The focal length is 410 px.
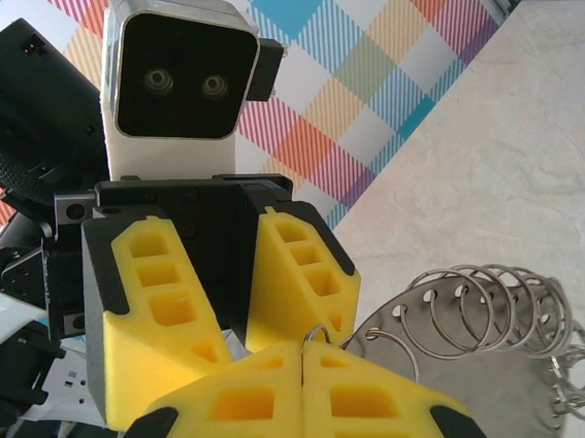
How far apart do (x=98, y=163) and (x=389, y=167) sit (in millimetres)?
582

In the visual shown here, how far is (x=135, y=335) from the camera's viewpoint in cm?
9.4

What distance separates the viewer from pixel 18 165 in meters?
0.189

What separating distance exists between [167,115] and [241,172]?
0.585 meters

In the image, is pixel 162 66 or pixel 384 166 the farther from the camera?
pixel 384 166

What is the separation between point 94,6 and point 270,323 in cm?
59.9

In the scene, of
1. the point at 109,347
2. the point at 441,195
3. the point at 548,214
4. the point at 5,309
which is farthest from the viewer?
the point at 441,195

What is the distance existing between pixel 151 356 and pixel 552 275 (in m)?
0.438

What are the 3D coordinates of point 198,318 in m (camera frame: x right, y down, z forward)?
(-0.024, 0.025, 0.102)

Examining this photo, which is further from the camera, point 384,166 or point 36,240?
point 384,166

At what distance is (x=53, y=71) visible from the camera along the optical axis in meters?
0.184

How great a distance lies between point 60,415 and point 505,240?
52.6cm

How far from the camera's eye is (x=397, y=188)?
0.669 meters

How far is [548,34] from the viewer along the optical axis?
1.879ft

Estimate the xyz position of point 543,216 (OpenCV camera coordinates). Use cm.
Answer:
(28.1, -0.2, 44.8)

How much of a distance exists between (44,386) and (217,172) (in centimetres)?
38.6

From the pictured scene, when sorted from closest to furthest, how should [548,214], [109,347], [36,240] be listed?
[109,347] → [36,240] → [548,214]

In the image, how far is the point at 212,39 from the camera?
129mm

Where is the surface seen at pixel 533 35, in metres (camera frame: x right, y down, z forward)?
(0.362, -0.275, 0.593)

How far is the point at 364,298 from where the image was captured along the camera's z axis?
0.608 m

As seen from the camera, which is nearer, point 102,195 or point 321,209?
point 102,195

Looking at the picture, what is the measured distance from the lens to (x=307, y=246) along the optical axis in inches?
5.50

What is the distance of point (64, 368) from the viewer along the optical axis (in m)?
0.433
